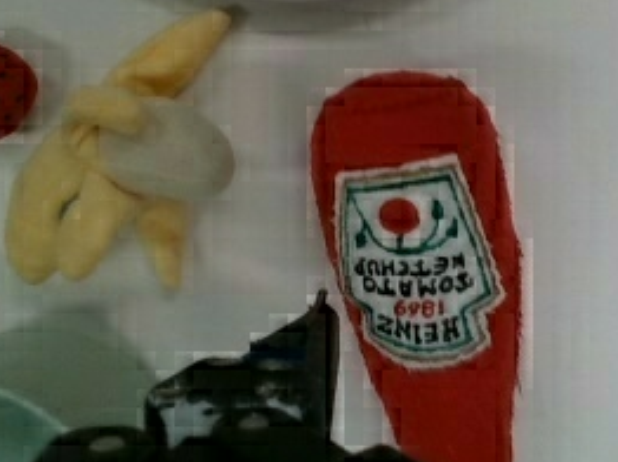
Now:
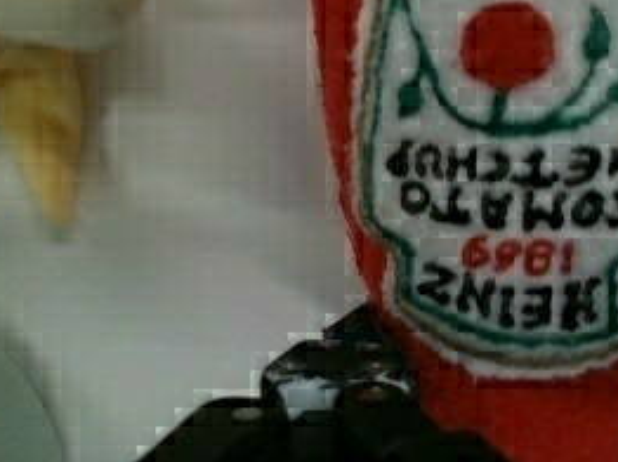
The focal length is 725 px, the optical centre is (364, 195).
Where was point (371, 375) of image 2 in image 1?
on the gripper
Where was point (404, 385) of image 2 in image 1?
on the gripper
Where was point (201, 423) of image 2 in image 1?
on the gripper
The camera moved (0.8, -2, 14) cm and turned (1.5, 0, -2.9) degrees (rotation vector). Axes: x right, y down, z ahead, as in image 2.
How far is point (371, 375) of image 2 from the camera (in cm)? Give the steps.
In image 1: it moves with the camera, so can't triangulate
Depth ≈ 11.6 cm
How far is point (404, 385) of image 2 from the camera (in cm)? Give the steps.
In image 1: it moves with the camera, so can't triangulate
Depth ≈ 11.6 cm
